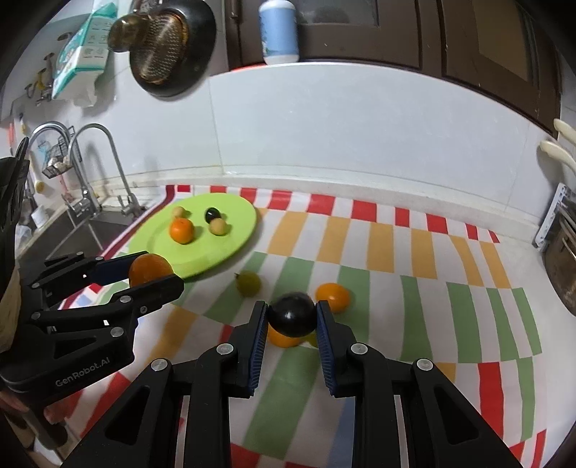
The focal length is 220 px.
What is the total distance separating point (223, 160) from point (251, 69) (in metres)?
0.19

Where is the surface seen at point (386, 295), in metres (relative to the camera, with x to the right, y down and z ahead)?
(0.108, 0.054, 0.233)

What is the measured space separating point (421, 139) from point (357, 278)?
24.5 cm

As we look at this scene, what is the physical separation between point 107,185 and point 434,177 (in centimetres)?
89.3

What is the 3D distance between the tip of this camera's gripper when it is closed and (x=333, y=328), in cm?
4.1

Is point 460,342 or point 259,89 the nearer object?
point 460,342

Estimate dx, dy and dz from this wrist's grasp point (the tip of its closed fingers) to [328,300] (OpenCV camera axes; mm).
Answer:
(36, 15, 82)

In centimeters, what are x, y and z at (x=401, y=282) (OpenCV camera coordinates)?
(13.4, 4.2, 24.5)

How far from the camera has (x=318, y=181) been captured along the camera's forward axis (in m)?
0.37

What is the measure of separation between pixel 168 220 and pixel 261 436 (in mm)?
367

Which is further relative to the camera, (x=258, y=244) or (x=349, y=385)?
(x=258, y=244)

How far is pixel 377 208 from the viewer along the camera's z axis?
1.155 ft

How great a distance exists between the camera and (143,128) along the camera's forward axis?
38.4 centimetres

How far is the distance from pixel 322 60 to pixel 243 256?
1.177 feet

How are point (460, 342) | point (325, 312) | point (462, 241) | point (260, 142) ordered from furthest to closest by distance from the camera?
1. point (260, 142)
2. point (462, 241)
3. point (460, 342)
4. point (325, 312)

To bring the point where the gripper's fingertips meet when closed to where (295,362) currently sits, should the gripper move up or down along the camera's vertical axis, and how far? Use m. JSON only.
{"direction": "down", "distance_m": 0.068}

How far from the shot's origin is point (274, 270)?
27.2 centimetres

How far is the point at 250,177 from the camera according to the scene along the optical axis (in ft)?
1.30

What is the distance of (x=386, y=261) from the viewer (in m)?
0.27

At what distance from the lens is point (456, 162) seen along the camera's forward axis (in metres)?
0.28

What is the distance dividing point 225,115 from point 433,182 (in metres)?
0.39

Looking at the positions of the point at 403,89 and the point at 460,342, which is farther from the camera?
the point at 403,89

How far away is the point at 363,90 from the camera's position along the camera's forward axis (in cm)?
25.7

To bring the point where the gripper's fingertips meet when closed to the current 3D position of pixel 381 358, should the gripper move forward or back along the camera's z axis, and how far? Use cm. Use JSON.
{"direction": "back", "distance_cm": 6.0}

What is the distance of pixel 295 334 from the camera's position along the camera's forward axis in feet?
0.36

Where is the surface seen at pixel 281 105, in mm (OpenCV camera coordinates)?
(-15, -231, 307)

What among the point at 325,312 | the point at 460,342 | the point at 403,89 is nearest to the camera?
the point at 325,312
